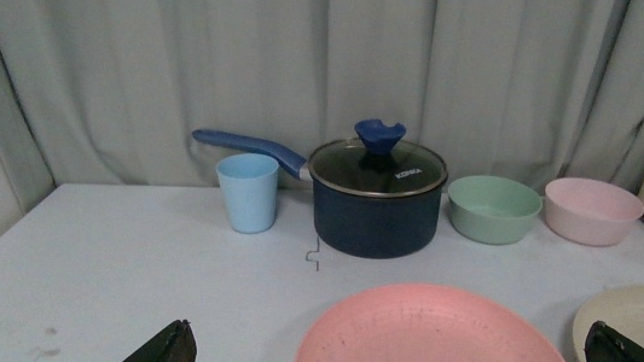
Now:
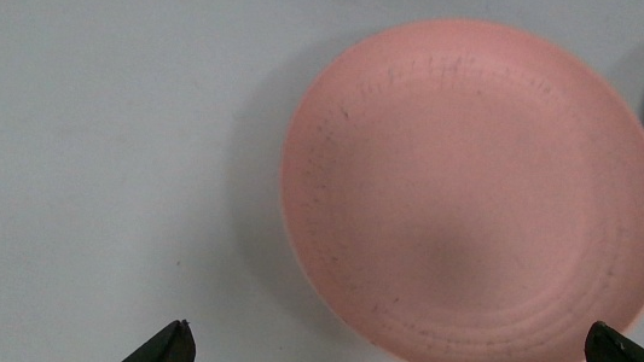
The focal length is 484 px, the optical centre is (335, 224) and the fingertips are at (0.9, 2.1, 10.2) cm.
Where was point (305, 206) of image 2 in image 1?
out of view
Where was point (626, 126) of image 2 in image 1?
[544, 347]
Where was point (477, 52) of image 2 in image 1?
[434, 304]
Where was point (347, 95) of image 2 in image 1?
[343, 329]
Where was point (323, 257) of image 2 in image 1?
out of view
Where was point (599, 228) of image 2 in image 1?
out of view
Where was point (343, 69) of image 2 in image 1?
[340, 311]
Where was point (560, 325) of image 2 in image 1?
out of view
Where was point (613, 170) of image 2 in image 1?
out of view
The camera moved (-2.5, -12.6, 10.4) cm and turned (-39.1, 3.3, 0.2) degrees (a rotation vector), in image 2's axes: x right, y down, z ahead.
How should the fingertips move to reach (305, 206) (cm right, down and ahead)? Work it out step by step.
Same point in image 1: out of view, so can't triangulate
Depth ~ 27.8 cm
Right of the camera = (x - centre x) * depth / focal length = (305 - 335) * 27.8 / 484 = -1.7 cm
Down from the camera = (y - centre y) * depth / focal length = (206 - 224) * 27.8 / 484 = -1.0 cm
Offset = (right, down, depth) - fingertips = (-1.7, -1.0, 27.8) - (0.9, 2.1, 10.2) = (-2.6, -3.1, 17.6) cm
Would closing now pinch that exact spot? no
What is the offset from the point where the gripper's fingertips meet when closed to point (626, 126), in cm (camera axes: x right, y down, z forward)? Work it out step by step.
Same point in image 1: (544, 347)
Lens distortion: small
Without the rotation = (544, 347) rotated by (39.1, -3.3, -0.2) degrees = (524, 0)
Disparity in y = 0 - 126 = -126 px
Pixels from centre = 0 - 224 = -224 px
Depth = (focal length * move down - pixels from centre * move ahead) / disparity = (484 * (-12.6) - (-224) * 10.4) / (-126) = (-6098.4 - (-2329.6)) / (-126) = -3768.8 / (-126) = 29.9 cm
Right of the camera ~ 18.2 cm
Down from the camera ~ -6.1 cm
Offset = (right, down, depth) - fingertips = (18.2, -6.1, 29.9) - (0.9, 2.1, 10.2) = (17.3, -8.2, 19.7) cm
Would closing now pinch that exact spot? no
